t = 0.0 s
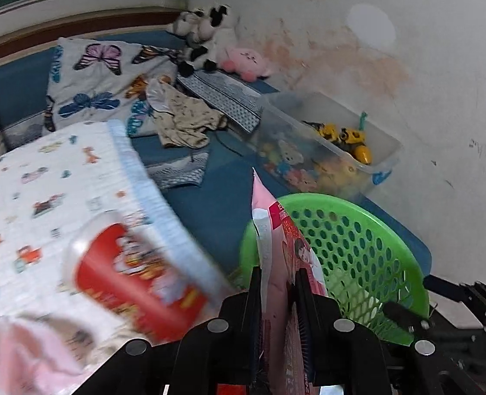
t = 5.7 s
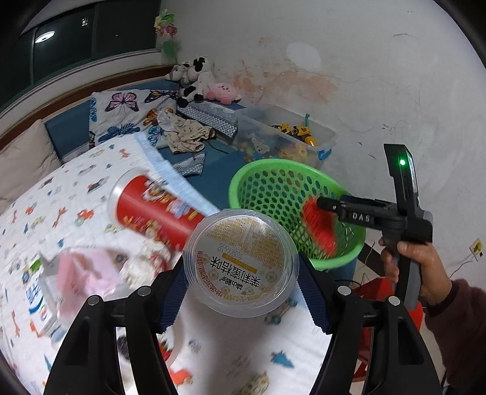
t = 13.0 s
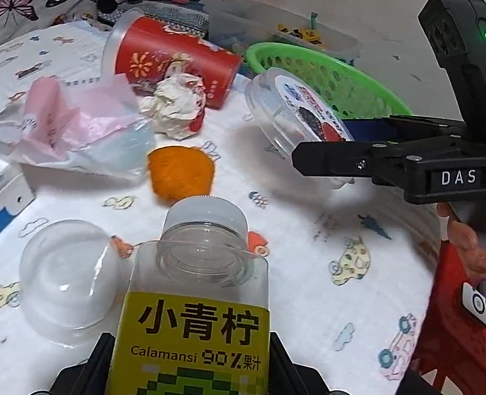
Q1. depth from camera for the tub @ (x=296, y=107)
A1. Around 18.6 centimetres.

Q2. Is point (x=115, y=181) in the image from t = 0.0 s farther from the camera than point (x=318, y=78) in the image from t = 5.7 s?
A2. No.

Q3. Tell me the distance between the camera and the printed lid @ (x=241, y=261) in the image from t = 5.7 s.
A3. Around 10.9 centimetres.

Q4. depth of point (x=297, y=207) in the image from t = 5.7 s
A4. Around 47.8 centimetres.

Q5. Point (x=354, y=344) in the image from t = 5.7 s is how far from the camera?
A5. Around 4.2 centimetres.

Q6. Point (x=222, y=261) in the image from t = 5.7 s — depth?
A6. Around 10.7 centimetres.

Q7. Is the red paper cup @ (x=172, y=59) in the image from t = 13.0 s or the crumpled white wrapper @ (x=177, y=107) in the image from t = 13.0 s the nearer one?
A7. The crumpled white wrapper.

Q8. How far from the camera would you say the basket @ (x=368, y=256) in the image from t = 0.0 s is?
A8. Around 40.6 centimetres.

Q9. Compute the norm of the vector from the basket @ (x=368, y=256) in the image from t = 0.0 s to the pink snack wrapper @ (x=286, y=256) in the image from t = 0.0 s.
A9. Around 35.0 centimetres.

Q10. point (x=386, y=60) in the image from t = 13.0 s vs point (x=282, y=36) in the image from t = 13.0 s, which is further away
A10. Point (x=386, y=60) in the image from t = 13.0 s.

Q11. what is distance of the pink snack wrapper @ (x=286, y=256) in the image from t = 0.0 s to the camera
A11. Around 12.2 centimetres.

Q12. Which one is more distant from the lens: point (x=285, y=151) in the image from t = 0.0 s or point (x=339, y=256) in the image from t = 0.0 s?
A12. Point (x=285, y=151) in the image from t = 0.0 s.

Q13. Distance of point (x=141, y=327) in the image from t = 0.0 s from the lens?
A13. Around 18.5 centimetres.

